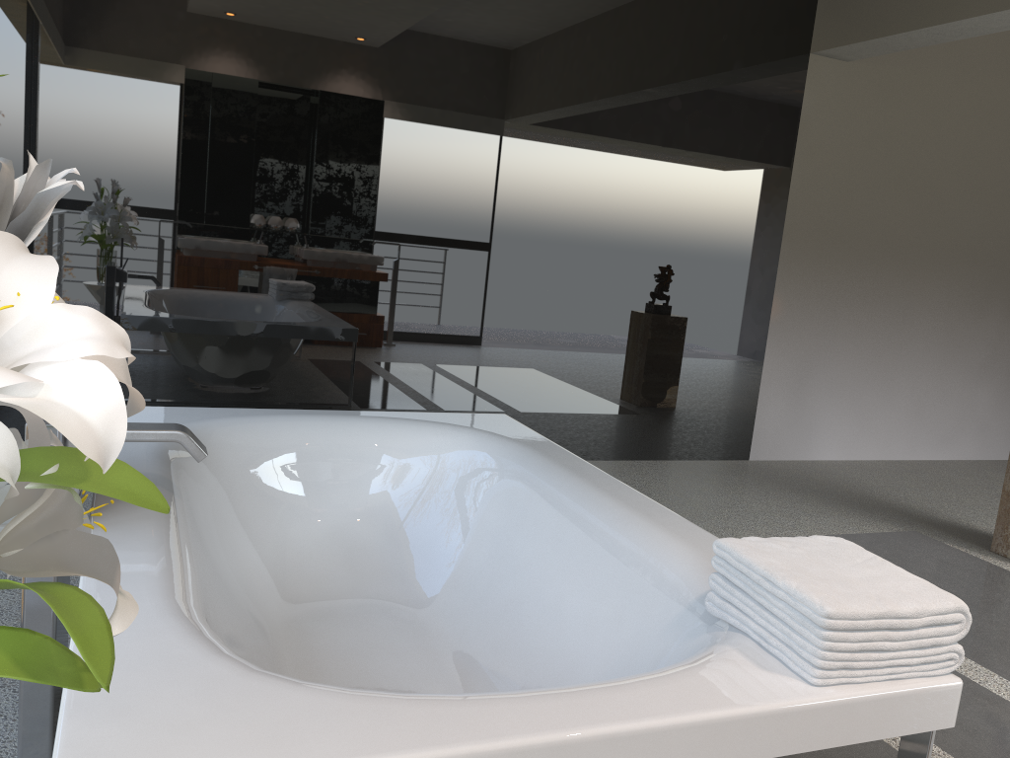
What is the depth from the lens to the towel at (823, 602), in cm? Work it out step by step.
Edge pixels: (707, 607), (969, 608)
Actual span parallel to the image plane ~ 45.7 cm
Span in the image = sqrt((969 - 707)**2 + (608 - 607)**2) = 262 px
Focal length ~ 870 px
Depth = focal length * actual span / span in the image = 870 * 45.7 / 262 = 151.8 cm
